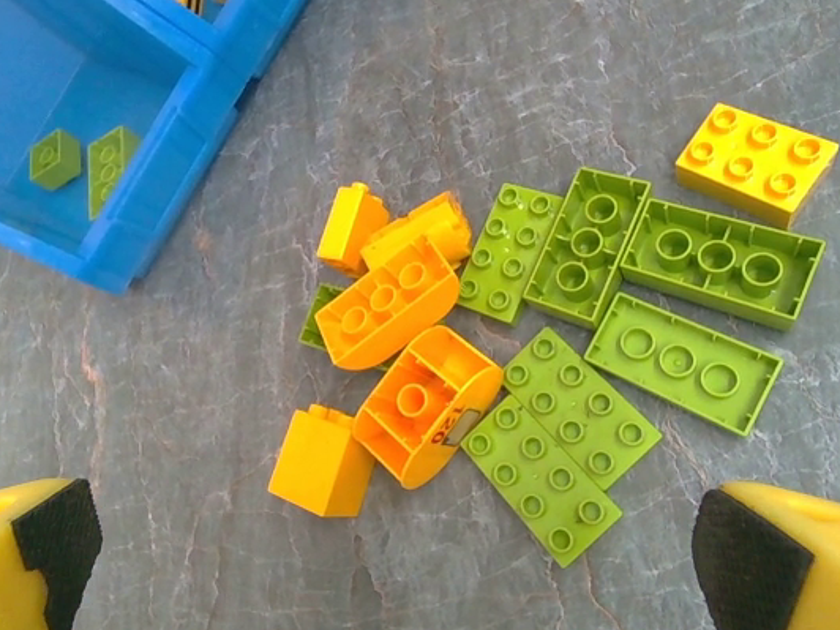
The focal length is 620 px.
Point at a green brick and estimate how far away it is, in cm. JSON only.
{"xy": [605, 435], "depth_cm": 24.5}
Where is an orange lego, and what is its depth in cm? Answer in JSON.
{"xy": [439, 387], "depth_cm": 25.7}
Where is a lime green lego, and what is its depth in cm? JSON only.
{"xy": [562, 507], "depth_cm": 24.3}
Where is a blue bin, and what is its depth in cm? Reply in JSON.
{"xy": [33, 37], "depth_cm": 48.3}
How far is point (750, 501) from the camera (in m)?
0.08
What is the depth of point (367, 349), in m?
0.26
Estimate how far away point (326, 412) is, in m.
0.28
